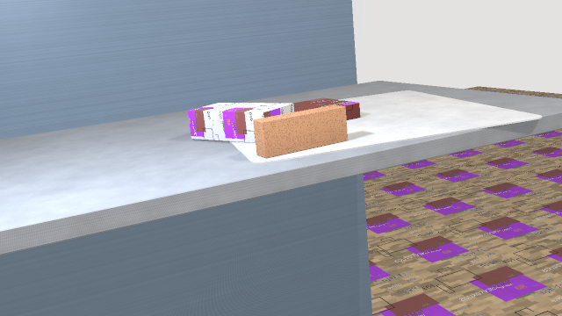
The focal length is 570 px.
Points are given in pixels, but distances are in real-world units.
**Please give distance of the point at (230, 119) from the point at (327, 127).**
0.17 meters

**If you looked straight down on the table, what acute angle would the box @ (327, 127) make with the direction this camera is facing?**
63°

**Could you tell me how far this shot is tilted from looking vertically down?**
76°

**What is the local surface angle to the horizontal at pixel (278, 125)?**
90°

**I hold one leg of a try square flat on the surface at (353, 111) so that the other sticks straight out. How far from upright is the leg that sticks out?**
90°

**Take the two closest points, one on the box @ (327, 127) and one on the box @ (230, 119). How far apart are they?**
0.06 meters

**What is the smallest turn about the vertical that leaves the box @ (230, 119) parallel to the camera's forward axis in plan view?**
52°

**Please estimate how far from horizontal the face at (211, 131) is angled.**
90°

